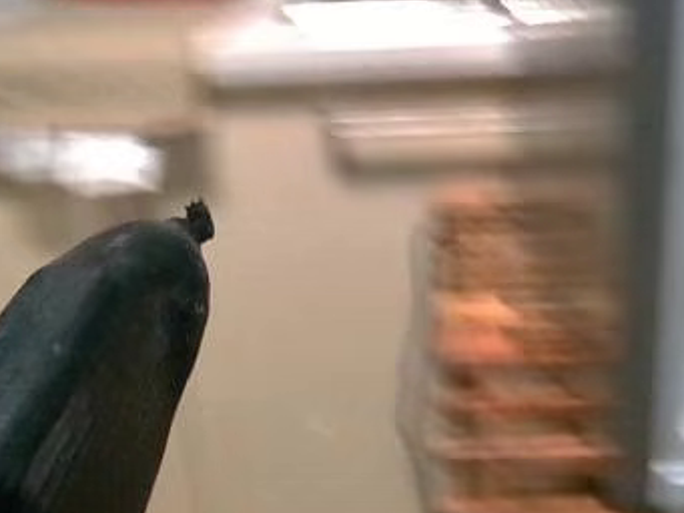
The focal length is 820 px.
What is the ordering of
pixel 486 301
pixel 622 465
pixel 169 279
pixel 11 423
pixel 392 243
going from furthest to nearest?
pixel 392 243 → pixel 486 301 → pixel 622 465 → pixel 169 279 → pixel 11 423

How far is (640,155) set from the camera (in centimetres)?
34.0

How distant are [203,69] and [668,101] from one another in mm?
525

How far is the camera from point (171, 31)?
0.801 metres

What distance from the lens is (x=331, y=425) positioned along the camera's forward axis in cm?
93.3

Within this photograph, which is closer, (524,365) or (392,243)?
(524,365)

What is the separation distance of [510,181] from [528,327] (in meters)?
0.259

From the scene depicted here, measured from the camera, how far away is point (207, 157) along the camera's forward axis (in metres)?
0.813

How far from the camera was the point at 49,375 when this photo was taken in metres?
0.067

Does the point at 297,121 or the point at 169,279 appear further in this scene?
the point at 297,121

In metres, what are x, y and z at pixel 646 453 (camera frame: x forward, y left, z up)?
(0.408, -0.152, -0.098)

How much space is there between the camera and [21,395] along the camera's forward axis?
65 mm

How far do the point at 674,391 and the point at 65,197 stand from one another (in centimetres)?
64.2

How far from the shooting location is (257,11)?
86.1 cm

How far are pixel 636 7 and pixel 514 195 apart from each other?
466 mm

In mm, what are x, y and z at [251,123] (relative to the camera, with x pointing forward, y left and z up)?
(796, 87, 131)

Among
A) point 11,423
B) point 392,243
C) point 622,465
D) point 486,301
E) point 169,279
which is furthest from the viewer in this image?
point 392,243

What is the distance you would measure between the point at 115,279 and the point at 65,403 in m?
0.015

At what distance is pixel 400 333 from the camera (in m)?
0.878

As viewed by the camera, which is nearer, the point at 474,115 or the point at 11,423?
the point at 11,423

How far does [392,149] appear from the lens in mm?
797

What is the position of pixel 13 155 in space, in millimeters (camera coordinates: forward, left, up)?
(801, 315, 99)

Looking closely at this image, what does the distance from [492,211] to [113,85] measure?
37.5 centimetres
